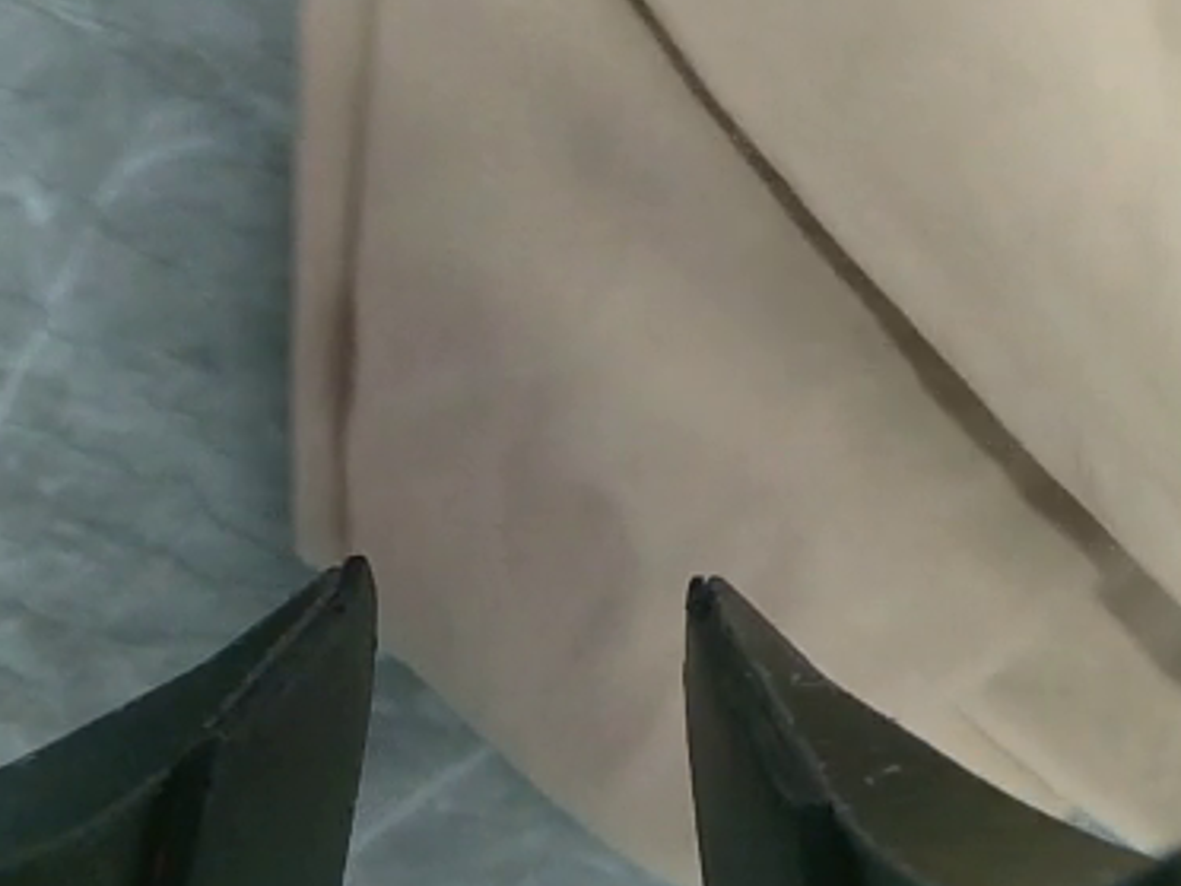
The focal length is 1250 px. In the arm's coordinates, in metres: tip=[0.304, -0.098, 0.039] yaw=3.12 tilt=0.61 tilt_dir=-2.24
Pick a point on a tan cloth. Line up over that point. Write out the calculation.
Tan cloth: at (795, 46)
Going straight down, the gripper lands at: (454, 502)
Error right in the picture ≈ 0.047 m
Error up in the picture ≈ 0.061 m
Picture right, in the arm's axes = (cos(yaw), sin(yaw)) = (cos(3.12), sin(3.12)) = (-1.000, 0.022)
Picture up, in the arm's axes = (-sin(yaw), cos(yaw)) = (-0.022, -1.000)
Move = error right · picture right + error up · picture up = 0.047 · (-1.000, 0.022) + 0.061 · (-0.022, -1.000) = (-0.048, -0.060) m
New position = tip + move = (0.304, -0.098) + (-0.048, -0.060) = (0.256, -0.158) m
Distance to move = √((-0.048)² + (-0.060)²) = 0.077 m
Lined up before the move (within 0.02 m)? 0.077 ≥ 0.02, so no
